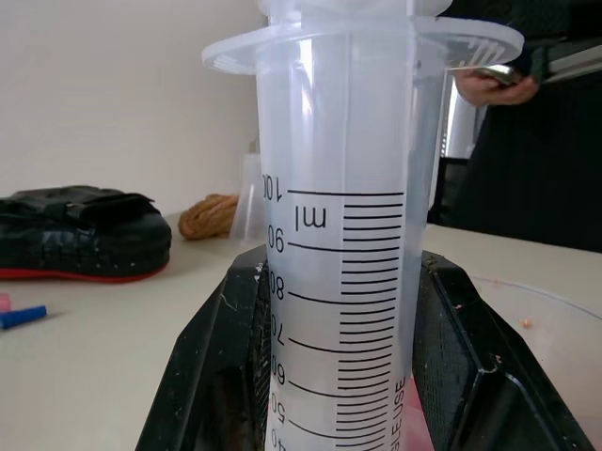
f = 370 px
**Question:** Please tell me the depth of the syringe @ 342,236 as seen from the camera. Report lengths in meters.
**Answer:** 0.069 m.

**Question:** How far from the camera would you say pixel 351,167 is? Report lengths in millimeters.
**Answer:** 66 mm.

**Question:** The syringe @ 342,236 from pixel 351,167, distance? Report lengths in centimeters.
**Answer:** Somewhere around 1.3 cm.

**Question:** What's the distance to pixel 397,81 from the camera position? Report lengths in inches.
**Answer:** I'd say 2.6 in.

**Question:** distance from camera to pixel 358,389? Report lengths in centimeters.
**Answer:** It's about 7.7 cm away.

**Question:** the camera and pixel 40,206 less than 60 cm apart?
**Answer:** yes

